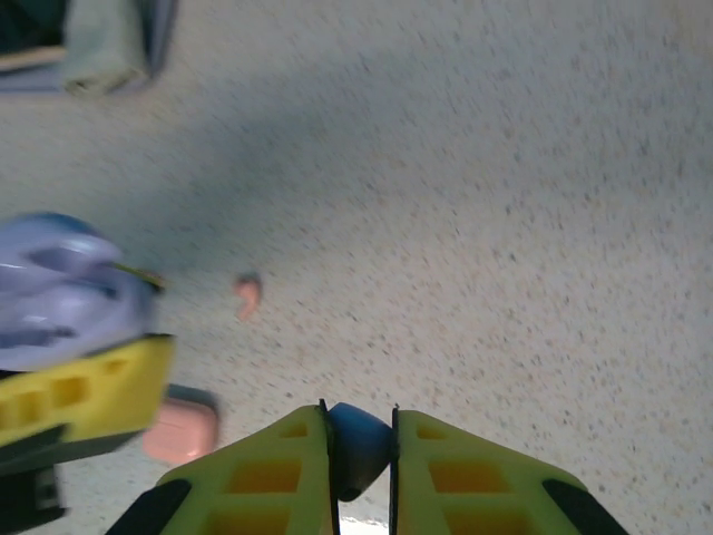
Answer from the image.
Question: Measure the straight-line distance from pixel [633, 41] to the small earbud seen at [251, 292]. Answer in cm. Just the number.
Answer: 30.8

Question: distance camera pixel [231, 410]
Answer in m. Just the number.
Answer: 0.326

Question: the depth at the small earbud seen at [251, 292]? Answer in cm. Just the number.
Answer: 32.3

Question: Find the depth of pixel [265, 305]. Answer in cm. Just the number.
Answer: 33.0

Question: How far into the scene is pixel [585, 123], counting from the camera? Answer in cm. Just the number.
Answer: 28.1

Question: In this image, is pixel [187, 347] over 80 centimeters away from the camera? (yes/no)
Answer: no

